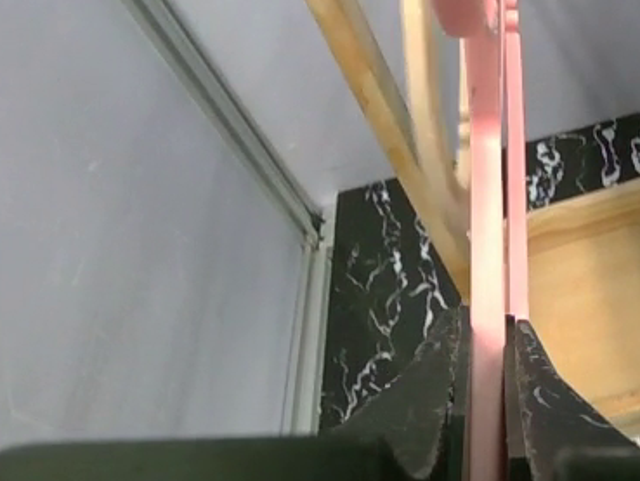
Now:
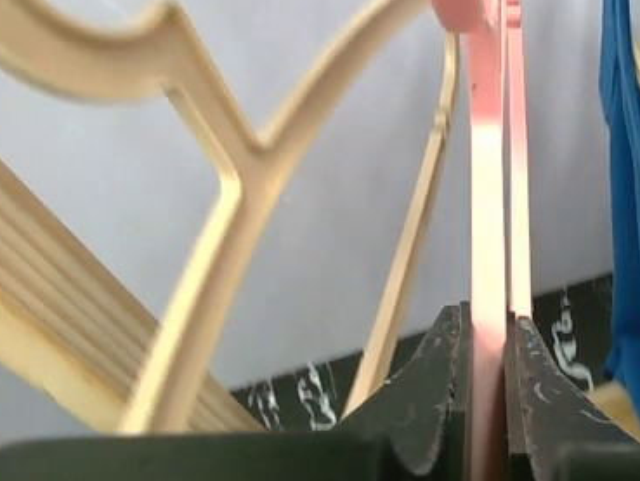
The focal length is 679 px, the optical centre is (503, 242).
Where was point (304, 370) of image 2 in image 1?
hidden
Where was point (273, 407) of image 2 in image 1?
[386, 200]
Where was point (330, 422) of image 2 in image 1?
on the gripper
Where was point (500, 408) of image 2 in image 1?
moved
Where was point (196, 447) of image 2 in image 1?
on the gripper
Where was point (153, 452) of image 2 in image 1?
on the gripper
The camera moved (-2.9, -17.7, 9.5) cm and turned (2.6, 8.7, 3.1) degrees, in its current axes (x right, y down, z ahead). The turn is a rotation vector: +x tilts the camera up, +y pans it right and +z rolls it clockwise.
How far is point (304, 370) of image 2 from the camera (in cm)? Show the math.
Same point in image 1: hidden, so can't triangulate
Depth by eye ≈ 72.9 cm
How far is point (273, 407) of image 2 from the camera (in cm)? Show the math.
Same point in image 1: (386, 200)
Lens distortion: small
Without the rotation = (386, 200) rotated by (-2.6, -8.7, -3.1) degrees = (275, 239)
Disparity in y = 239 - 407 = -168 px
Pixels from centre = 239 - 242 = -3 px
Depth = (focal length × move down - pixels from centre × move ahead) / disparity = (679 × (-17.7) - (-3) × 9.5) / (-168) = (-12018.3 - (-28.5)) / (-168) = -11989.8 / (-168) = 71.4 cm
